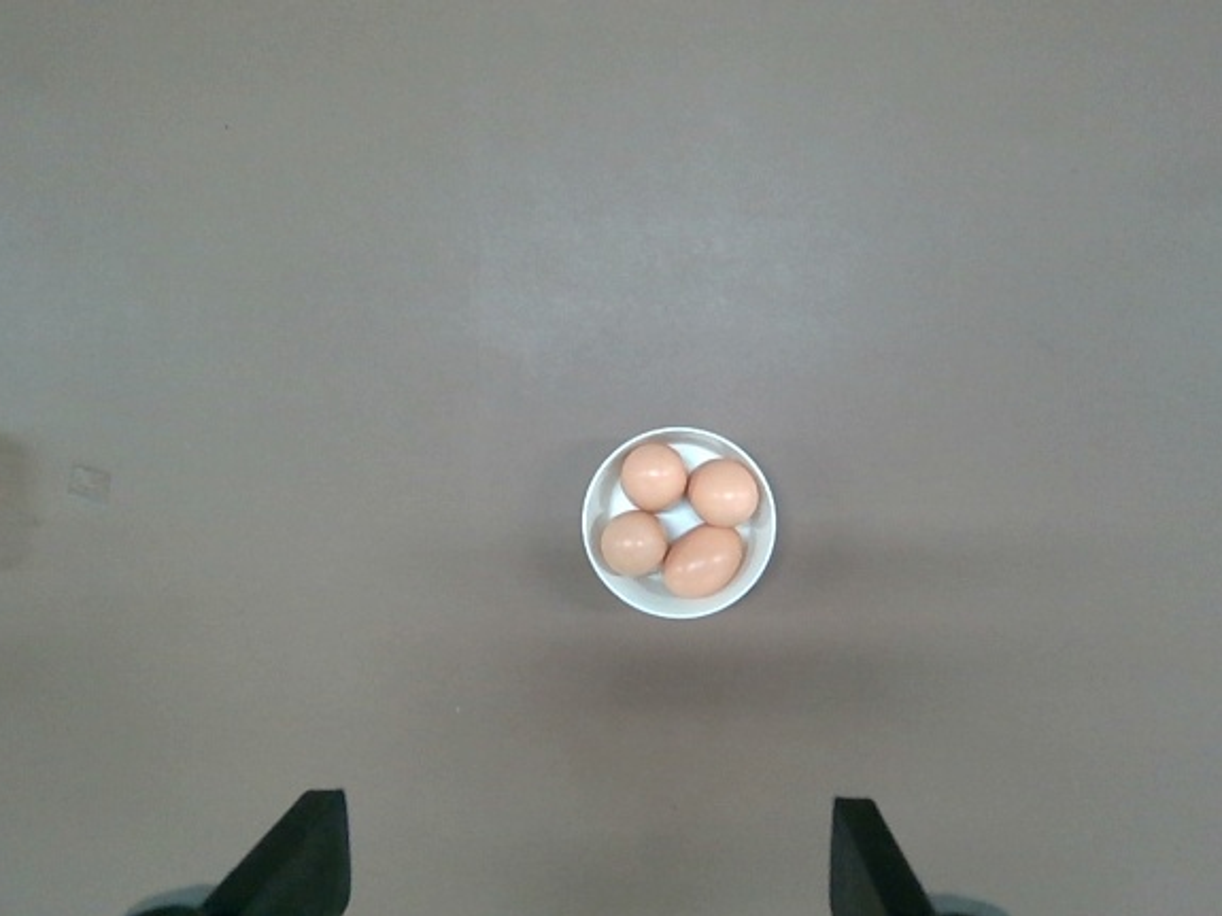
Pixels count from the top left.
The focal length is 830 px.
If a label said the egg bowl at pixel column 696, row 445 is longer than the brown egg at pixel column 704, row 557, would the label be inaccurate? -> No.
If the egg bowl at pixel column 696, row 445 were laid flat and centered on top of the brown egg at pixel column 704, row 557, would it overhang the edges? -> Yes.
